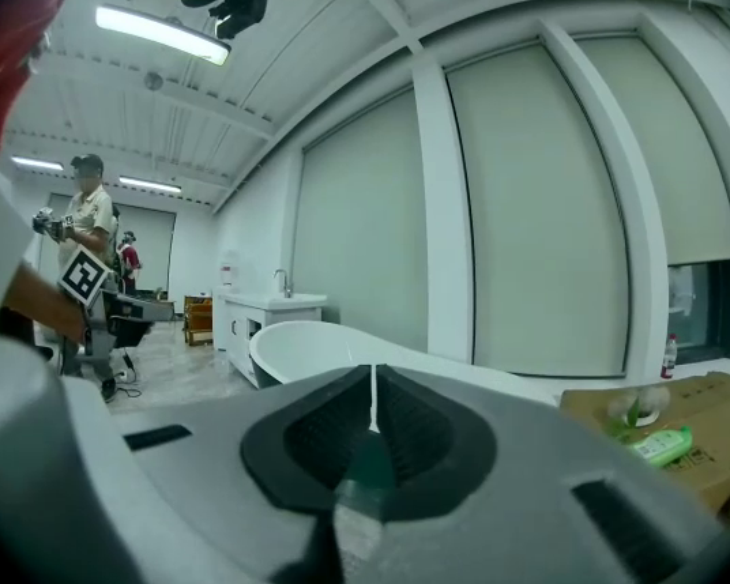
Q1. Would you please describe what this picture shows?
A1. A wide-angle view over a grey and black gripper shows a bright room with a white tub, a sink cabinet, tall covered windows, a cardboard box with a green bottle on it, and people in the background on the left.

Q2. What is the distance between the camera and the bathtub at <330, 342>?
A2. 1.26 m.

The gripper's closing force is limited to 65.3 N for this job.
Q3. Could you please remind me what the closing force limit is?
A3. 65.3 N

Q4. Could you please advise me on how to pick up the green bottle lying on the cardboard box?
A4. Grip it gently around the middle of its body so that it doesn't get squeezed or slip.

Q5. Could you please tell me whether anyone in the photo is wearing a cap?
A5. Yes, someone is.

